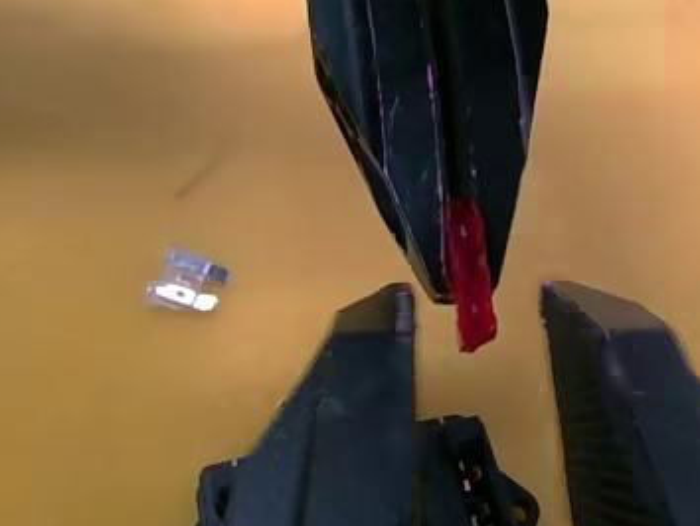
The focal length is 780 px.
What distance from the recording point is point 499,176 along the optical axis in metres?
0.101

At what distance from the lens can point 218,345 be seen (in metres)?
0.201

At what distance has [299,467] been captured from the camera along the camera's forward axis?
0.069 metres

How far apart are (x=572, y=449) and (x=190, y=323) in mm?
134

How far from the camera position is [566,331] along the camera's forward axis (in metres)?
0.091

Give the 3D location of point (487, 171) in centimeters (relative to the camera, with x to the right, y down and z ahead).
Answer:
(1.8, -1.2, 10.1)

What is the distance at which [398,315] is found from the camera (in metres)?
0.091

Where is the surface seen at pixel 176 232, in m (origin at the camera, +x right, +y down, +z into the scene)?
(-0.048, -0.009, 0.221)

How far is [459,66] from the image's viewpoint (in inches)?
4.08

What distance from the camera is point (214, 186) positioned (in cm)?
23.1

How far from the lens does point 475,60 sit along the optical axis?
4.09 inches

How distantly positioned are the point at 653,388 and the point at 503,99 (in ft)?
0.155

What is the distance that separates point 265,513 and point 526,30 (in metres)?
0.075

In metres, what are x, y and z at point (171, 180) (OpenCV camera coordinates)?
(-0.052, -0.024, 0.232)

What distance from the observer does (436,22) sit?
10.9 centimetres
